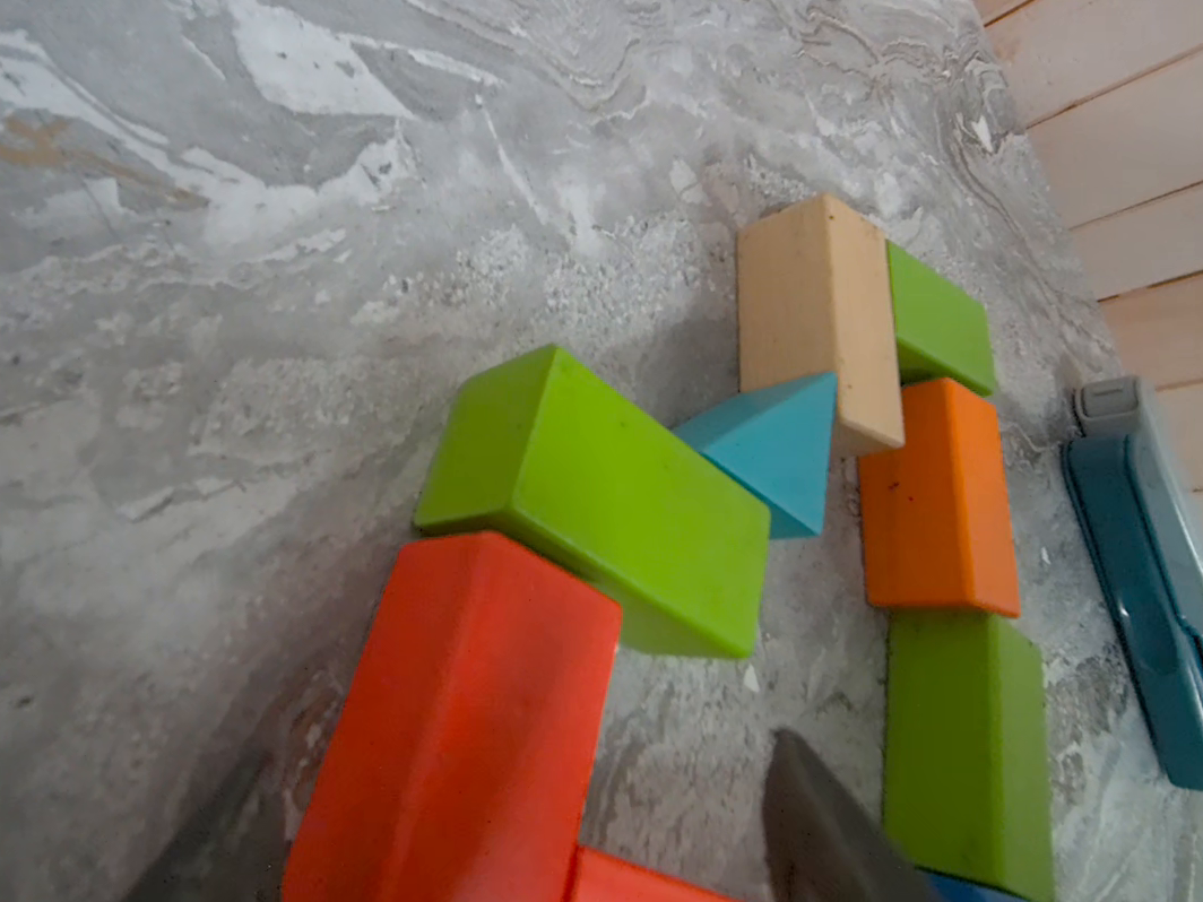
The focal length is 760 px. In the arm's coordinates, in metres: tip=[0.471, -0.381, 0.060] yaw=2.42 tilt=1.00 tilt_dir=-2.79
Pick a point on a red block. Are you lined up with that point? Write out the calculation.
Red block: at (434, 843)
Where the gripper would land if lowered vertically: (483, 760)
Error right in the image ≈ -0.006 m
Error up in the image ≈ -0.008 m
Image right, in the arm's axes = (cos(yaw), sin(yaw)) = (cos(2.42), sin(2.42)) = (-0.751, 0.661)
Image up, in the arm's axes = (-sin(yaw), cos(yaw)) = (-0.661, -0.751)
Move = error right × image right + error up × image up = -0.006 × (-0.751, 0.661) + (-0.008) × (-0.661, -0.751) = (0.010, 0.002) m
New position = tip + move = (0.471, -0.381) + (0.010, 0.002) = (0.481, -0.379) m
Distance to move = √(0.010² + 0.002²) = 0.010 m
Lined up (within 0.02 m)? 0.010 < 0.02, so yes
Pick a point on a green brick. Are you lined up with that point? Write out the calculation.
Green brick: at (562, 471)
Where the gripper would land if lowered vertically: (483, 760)
Error right in the image ≈ 0.012 m
Error up in the image ≈ 0.037 m
Image right, in the arm's axes = (cos(yaw), sin(yaw)) = (cos(2.42), sin(2.42)) = (-0.751, 0.661)
Image up, in the arm's axes = (-sin(yaw), cos(yaw)) = (-0.661, -0.751)
Move = error right × image right + error up × image up = 0.012 × (-0.751, 0.661) + 0.037 × (-0.661, -0.751) = (-0.033, -0.020) m
New position = tip + move = (0.471, -0.381) + (-0.033, -0.020) = (0.438, -0.401) m
Distance to move = √((-0.033)² + (-0.020)²) = 0.039 m
Lined up (within 0.02 m)? 0.039 ≥ 0.02, so no
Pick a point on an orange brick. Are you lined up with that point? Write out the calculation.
Orange brick: at (940, 561)
Where the gripper would land if lowered vertically: (483, 760)
Error right in the image ≈ 0.155 m
Error up in the image ≈ 0.035 m
Image right, in the arm's axes = (cos(yaw), sin(yaw)) = (cos(2.42), sin(2.42)) = (-0.751, 0.661)
Image up, in the arm's axes = (-sin(yaw), cos(yaw)) = (-0.661, -0.751)
Move = error right × image right + error up × image up = 0.155 × (-0.751, 0.661) + 0.035 × (-0.661, -0.751) = (-0.140, 0.076) m
New position = tip + move = (0.471, -0.381) + (-0.140, 0.076) = (0.331, -0.305) m
Distance to move = √((-0.140)² + 0.076²) = 0.159 m
Lined up (within 0.02 m)? 0.159 ≥ 0.02, so no
